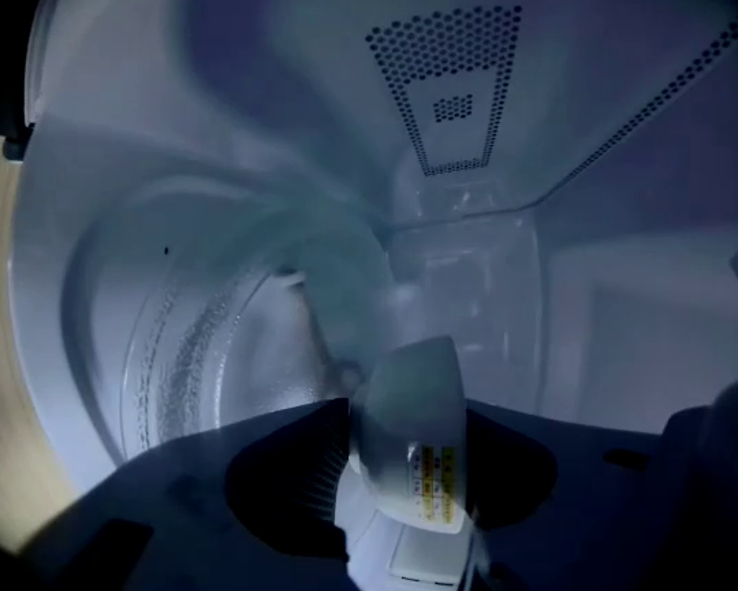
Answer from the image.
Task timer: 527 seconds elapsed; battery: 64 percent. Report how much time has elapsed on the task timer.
527 seconds
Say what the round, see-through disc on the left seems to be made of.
It seems to be made of clear glass.
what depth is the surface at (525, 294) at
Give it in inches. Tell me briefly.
That's 7.7 inches.
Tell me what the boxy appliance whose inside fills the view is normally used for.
Heating food
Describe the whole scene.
The view looks into a pale, dimly lit compartment that appears to be the inside of a microwave, with a round clear disc on the left and patterns of small holes on the wall at the top. In the foreground, a white object with a yellow and white label sits between dark gripper parts.
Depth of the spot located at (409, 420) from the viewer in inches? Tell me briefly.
Looks like 2.7 inches.
